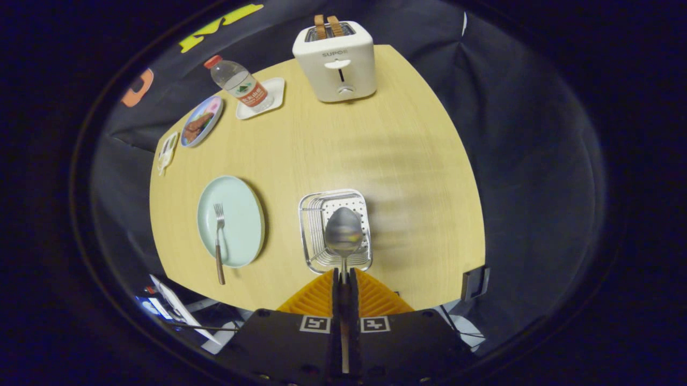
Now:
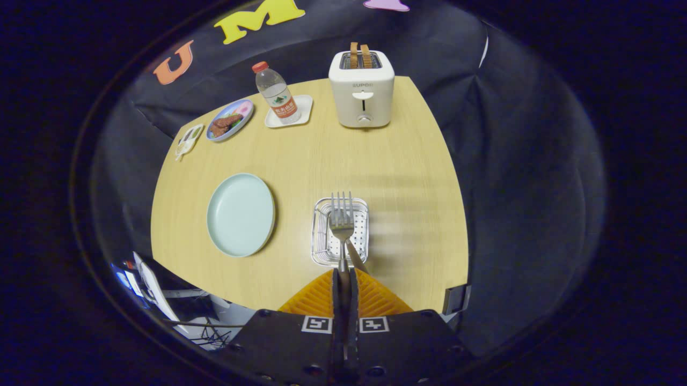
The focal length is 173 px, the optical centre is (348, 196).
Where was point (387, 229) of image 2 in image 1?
[391, 214]
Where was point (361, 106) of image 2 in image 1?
[339, 77]
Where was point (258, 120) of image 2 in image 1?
[229, 114]
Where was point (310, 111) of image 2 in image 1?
[283, 93]
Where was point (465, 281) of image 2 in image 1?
[482, 262]
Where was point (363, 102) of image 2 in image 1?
[339, 71]
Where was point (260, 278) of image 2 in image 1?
[266, 284]
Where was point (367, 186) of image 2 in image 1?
[361, 167]
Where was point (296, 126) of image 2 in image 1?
[270, 112]
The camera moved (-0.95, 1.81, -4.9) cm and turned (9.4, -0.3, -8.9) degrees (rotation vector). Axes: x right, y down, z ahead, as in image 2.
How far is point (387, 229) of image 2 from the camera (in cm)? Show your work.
Match in image 1: (391, 214)
Lens distortion: too large to triangulate
Depth ≈ 30.6 cm
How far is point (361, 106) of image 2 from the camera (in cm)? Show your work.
Match in image 1: (339, 77)
Lens distortion: too large to triangulate
Depth ≈ 29.8 cm
